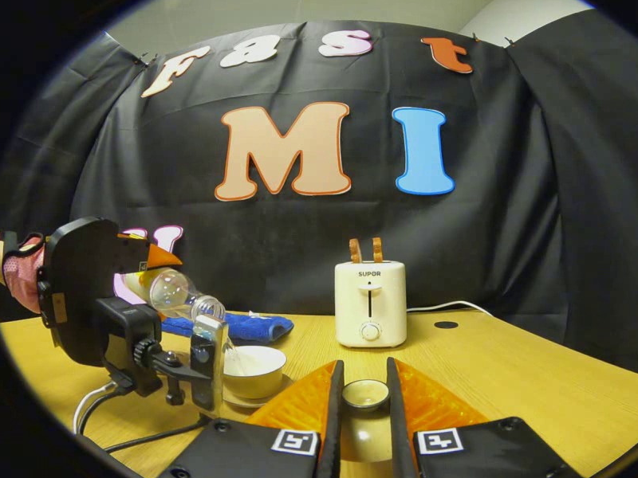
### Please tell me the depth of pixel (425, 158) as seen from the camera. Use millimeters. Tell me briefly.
Around 639 millimeters.

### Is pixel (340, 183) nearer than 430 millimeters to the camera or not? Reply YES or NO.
NO

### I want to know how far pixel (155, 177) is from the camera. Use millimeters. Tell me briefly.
Looks like 734 millimeters.

